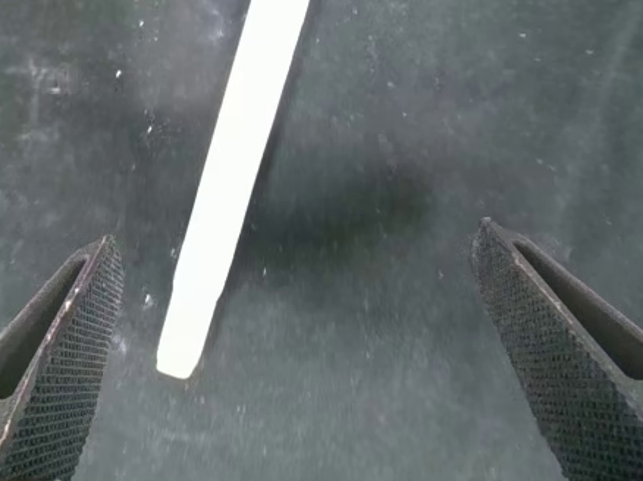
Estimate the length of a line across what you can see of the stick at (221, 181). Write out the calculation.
Actual size: about 1.7 cm
Edge pixels: (201, 176), (252, 191)
Size in pixels = sqrt((252 - 201)^2 + (191 - 176)^2) = 53 px
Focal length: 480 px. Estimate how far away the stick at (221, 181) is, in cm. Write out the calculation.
Depth = focal length * actual size / size in pixels = 480 * 1.7 / 53 = 15.4 cm
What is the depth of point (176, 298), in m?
0.16
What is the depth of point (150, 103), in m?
0.15
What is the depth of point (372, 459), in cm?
17.1
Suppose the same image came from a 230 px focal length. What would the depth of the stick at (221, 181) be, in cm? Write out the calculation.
Depth = focal length * actual size / size in pixels = 230 * 1.7 / 53 = 7.4 cm
